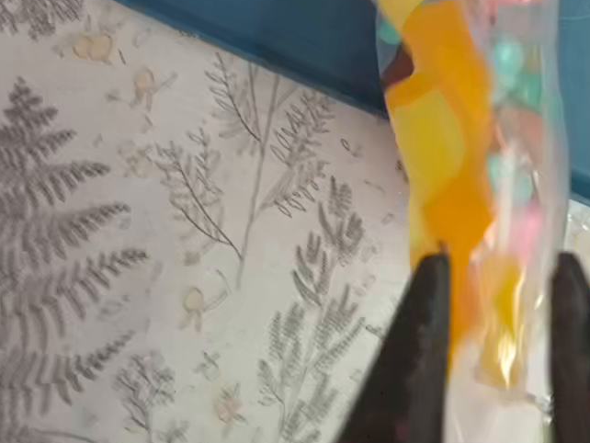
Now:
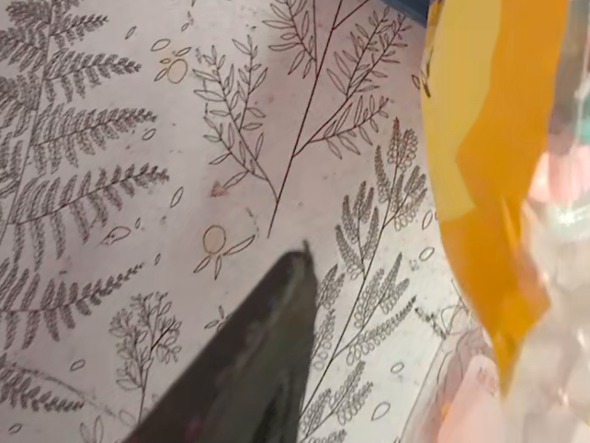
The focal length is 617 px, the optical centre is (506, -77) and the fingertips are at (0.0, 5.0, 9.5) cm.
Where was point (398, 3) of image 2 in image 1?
[322, 85]
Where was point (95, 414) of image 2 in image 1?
out of view
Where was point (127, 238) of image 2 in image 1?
[118, 311]
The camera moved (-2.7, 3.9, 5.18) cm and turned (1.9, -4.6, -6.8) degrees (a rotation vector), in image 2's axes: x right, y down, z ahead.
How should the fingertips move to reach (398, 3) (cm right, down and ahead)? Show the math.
In image 1: (322, 85)
Lens distortion: small, but non-square pixels can throw off triangulation
Estimated depth: about 20.8 cm
Right of the camera: about -3.6 cm
Down from the camera: about 2.5 cm
From the fingertips = (right, down, depth) - fingertips = (-3.6, 2.5, 20.8) - (0.0, 5.0, 9.5) = (-3.6, -2.5, 11.3) cm
Between the fingers? no
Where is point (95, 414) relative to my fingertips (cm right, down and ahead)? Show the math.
In image 1: out of view, so can't triangulate
Estimated depth: about 20.3 cm
Right of the camera: about -13.6 cm
Down from the camera: about 15.2 cm
From the fingertips = (right, down, depth) - fingertips = (-13.6, 15.2, 20.3) - (0.0, 5.0, 9.5) = (-13.6, 10.2, 10.8) cm
Between the fingers? no
